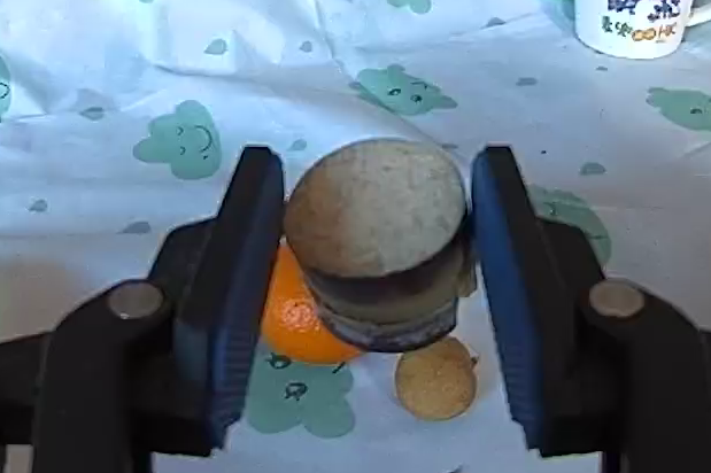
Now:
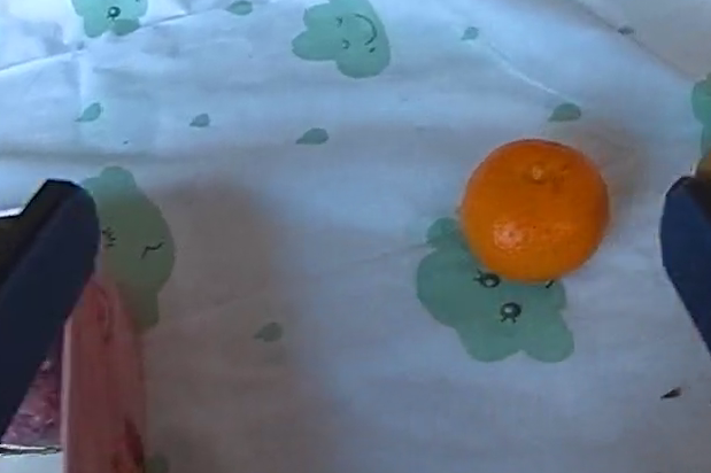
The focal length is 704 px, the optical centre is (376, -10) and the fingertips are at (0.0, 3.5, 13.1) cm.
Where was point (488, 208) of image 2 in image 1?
[272, 290]
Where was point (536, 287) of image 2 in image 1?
[324, 370]
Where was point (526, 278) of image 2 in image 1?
[313, 360]
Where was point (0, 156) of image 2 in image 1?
out of view
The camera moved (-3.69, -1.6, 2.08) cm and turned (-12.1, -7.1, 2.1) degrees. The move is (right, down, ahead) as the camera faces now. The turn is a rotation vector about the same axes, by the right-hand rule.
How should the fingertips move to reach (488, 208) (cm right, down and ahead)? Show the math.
In image 1: (272, 290)
Lens distortion: too large to triangulate
Estimated depth ≈ 19.8 cm
Right of the camera ≈ 3.3 cm
Down from the camera ≈ 6.4 cm
Offset = (right, down, depth) - fingertips = (3.3, 6.4, 19.8) - (0.0, 3.5, 13.1) = (3.3, 2.9, 6.7) cm
Would the fingertips close on that exact spot? no
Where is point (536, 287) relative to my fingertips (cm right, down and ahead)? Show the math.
In image 1: (324, 370)
Lens distortion: too large to triangulate
Estimated depth ≈ 20.1 cm
Right of the camera ≈ 5.0 cm
Down from the camera ≈ 9.2 cm
Offset = (right, down, depth) - fingertips = (5.0, 9.2, 20.1) - (0.0, 3.5, 13.1) = (5.0, 5.7, 7.0) cm
Would the fingertips close on that exact spot? no
